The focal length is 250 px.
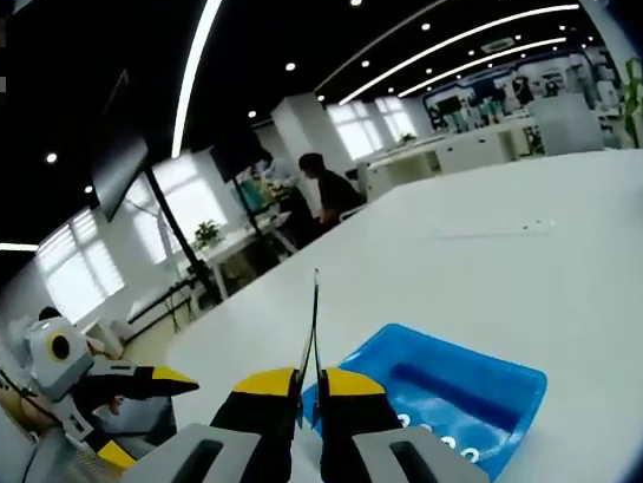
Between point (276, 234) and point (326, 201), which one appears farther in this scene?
point (276, 234)

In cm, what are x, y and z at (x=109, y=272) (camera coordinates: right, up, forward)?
(-350.4, -49.0, 299.8)

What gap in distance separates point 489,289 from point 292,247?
2138 millimetres

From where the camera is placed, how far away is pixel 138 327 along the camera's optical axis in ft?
10.539

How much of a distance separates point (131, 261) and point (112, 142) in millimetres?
3608

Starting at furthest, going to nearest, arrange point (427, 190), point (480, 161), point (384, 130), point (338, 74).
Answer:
point (384, 130)
point (338, 74)
point (480, 161)
point (427, 190)

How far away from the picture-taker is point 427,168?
339.0 centimetres

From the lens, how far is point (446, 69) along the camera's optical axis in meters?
4.006

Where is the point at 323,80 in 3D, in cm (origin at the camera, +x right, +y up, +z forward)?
(8.1, 284.1, 375.4)

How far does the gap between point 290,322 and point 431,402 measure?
0.295 metres

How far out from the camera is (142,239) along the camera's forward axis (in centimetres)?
336.5

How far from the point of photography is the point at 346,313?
38.0 centimetres

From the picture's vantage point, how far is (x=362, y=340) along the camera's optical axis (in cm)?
30.2

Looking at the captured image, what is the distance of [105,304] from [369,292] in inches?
178.82

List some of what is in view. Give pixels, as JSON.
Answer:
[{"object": "tweezers", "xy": [315, 311]}]

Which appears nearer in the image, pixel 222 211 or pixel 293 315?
pixel 293 315

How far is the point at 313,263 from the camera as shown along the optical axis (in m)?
0.671

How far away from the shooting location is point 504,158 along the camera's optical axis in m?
1.805
